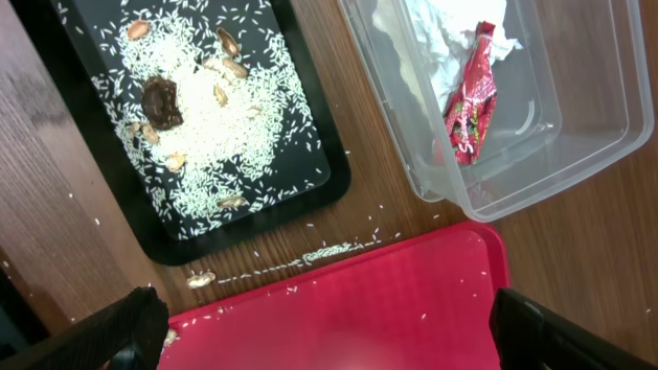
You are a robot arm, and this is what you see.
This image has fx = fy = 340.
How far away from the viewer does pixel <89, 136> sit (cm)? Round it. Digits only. 26
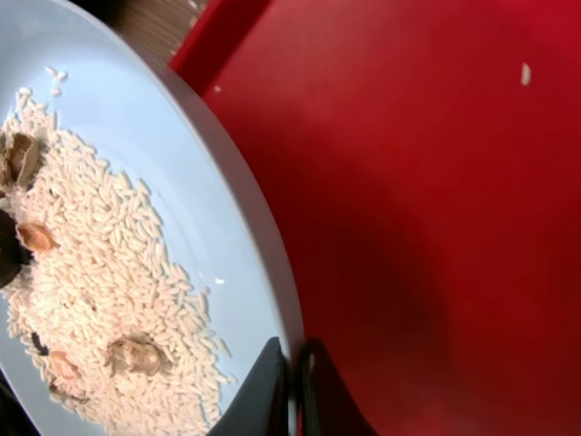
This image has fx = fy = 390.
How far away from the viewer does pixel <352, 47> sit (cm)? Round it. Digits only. 17
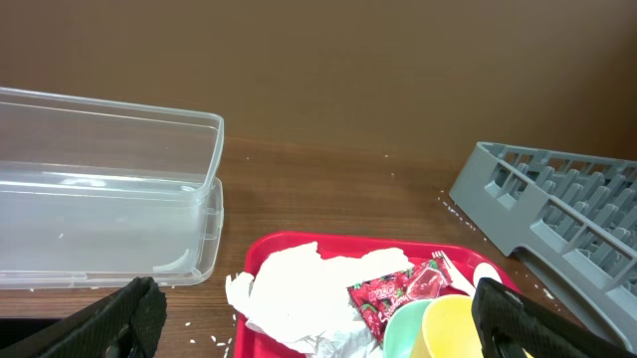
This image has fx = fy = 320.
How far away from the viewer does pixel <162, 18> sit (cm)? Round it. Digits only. 48
